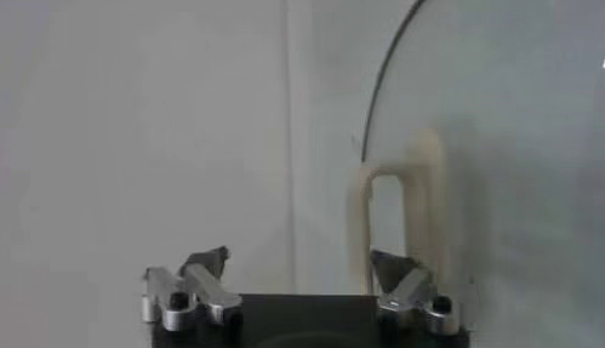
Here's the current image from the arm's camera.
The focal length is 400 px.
**Say how much deeper the spot at pixel 9,73 sits than the spot at pixel 532,246. Answer in a sentence.**
Along the viewing axis, the spot at pixel 9,73 lies beyond the spot at pixel 532,246 by 0.348 m.

**What's the camera depth reading for the spot at pixel 341,15? Answer in a sentence.**
The camera sees the spot at pixel 341,15 at a depth of 0.384 m.

**Say the depth of the spot at pixel 90,87. Answer in a sentence.**
Seen from the camera, the spot at pixel 90,87 lies at a depth of 0.558 m.

**hey which is further back, the spot at pixel 283,13 or the spot at pixel 331,246
Answer in a sentence.**
In this photo, of the spot at pixel 283,13 and the spot at pixel 331,246, the more distant one is the spot at pixel 283,13.

**how far away is the spot at pixel 258,80 from the camera in this shot
Answer in a sentence.**
The camera sees the spot at pixel 258,80 at a depth of 0.608 m.

